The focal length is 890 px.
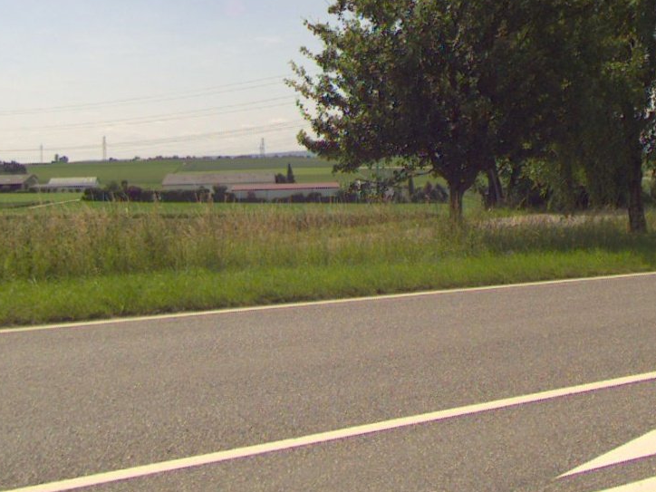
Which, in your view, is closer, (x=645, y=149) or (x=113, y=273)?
(x=113, y=273)

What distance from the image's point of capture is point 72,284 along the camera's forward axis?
9.04 meters

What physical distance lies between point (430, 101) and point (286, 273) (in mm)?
6921

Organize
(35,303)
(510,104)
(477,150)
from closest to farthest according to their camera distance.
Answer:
(35,303) < (477,150) < (510,104)

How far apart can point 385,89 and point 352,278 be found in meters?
7.33

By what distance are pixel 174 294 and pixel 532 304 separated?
3623 mm

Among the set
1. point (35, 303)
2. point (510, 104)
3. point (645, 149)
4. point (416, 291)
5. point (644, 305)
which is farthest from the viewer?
point (645, 149)

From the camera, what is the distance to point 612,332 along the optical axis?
26.1 ft

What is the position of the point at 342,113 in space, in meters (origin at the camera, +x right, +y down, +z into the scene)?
(0.26, -2.35, 16.34)

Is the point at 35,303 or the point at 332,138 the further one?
the point at 332,138

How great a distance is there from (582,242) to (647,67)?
36.7ft

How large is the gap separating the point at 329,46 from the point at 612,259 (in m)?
7.11

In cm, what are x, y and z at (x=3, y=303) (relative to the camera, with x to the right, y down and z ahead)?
(-303, 51, 828)

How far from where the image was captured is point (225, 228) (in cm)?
1200

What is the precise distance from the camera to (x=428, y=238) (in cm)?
1373

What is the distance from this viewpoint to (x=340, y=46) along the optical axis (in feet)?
54.8

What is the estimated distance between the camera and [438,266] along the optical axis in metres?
11.1

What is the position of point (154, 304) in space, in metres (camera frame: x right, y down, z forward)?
(-1.73, 0.56, 8.91)

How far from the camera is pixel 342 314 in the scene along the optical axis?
8.58 meters

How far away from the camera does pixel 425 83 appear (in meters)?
16.5

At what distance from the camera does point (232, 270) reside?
395 inches

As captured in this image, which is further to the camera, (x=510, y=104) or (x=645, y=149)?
(x=645, y=149)

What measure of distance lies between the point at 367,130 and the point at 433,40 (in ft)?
7.11
